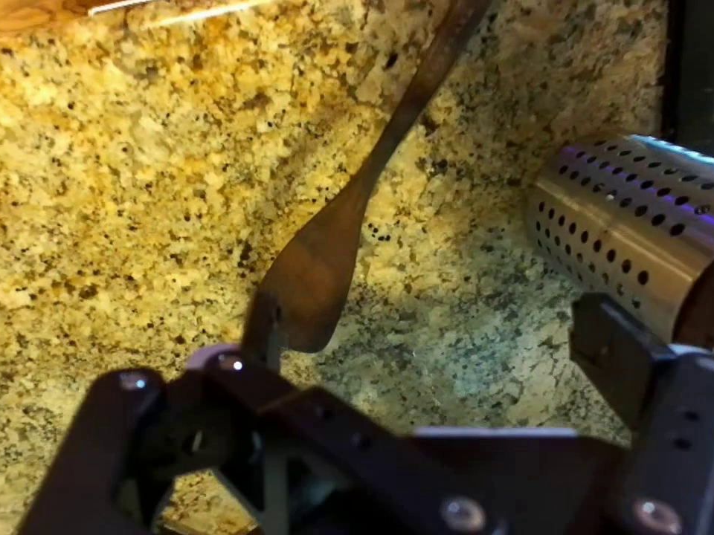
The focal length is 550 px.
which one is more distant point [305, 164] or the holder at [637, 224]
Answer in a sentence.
Point [305, 164] lies farther out.
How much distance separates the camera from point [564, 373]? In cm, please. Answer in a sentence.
It's 52.9 centimetres away.
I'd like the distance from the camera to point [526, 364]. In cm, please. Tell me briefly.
Approximately 51.6 centimetres.
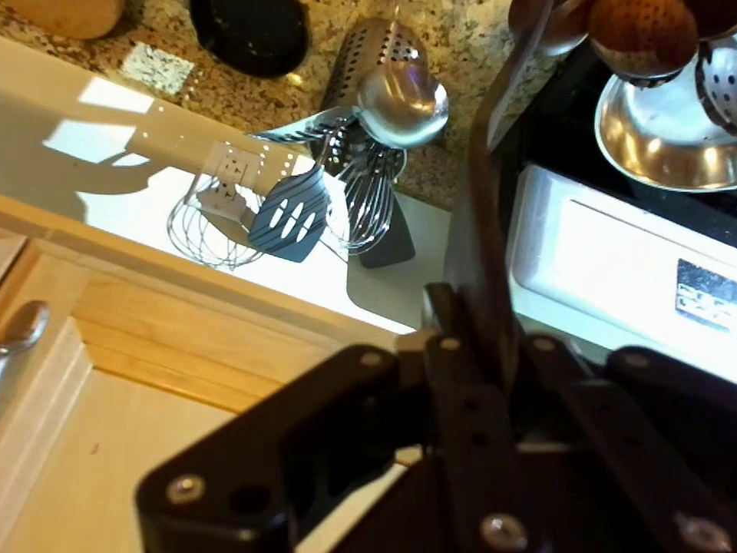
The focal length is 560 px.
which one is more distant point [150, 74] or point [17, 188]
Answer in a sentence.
Point [150, 74] lies farther out.
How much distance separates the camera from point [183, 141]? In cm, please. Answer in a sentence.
It's 74.0 centimetres away.
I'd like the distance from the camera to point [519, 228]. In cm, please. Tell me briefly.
Approximately 67.7 centimetres.
